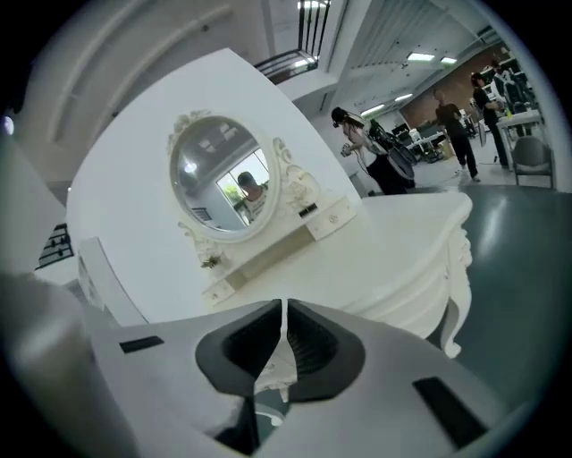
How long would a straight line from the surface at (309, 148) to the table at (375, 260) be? 49.2 cm
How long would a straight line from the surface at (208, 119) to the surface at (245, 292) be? 77.5 cm
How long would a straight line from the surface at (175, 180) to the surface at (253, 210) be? 43.7 cm
